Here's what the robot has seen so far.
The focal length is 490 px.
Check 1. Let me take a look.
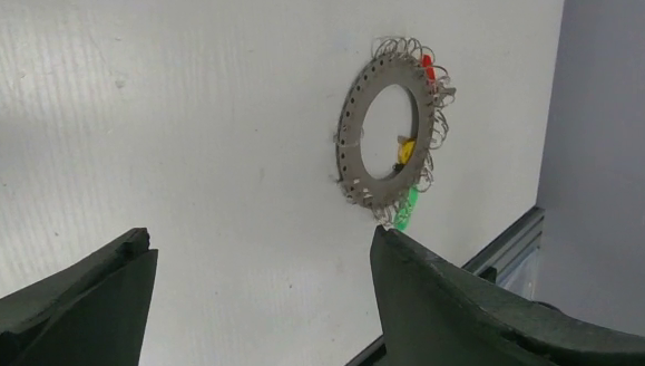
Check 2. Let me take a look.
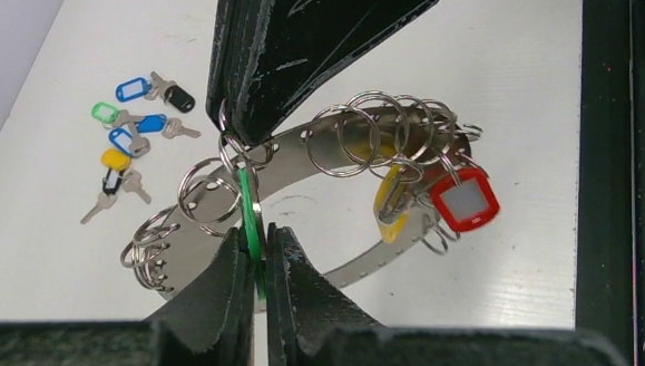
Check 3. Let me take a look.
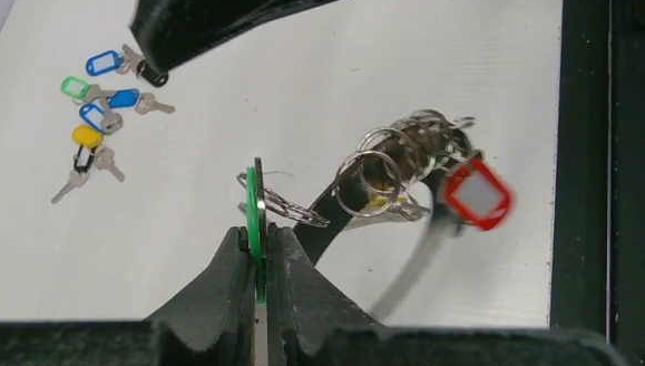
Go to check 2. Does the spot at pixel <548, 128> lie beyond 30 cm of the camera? Yes.
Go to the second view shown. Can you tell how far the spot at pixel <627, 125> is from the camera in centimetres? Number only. 40.0
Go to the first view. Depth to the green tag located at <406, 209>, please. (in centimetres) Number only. 50.7
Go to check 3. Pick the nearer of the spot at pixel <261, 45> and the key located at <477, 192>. key located at <477, 192>
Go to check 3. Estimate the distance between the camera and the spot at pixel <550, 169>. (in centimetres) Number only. 38.5
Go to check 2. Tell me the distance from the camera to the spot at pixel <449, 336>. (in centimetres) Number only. 3.4
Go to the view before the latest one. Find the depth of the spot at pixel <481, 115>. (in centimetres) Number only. 43.7
